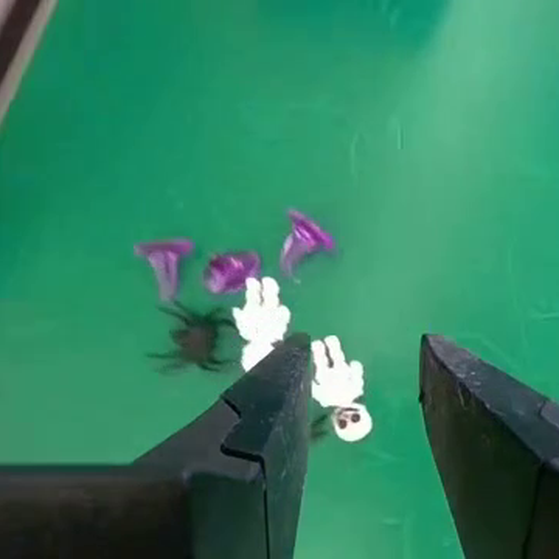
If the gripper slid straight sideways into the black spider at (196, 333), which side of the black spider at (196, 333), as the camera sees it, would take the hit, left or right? right
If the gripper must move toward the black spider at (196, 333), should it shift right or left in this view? left
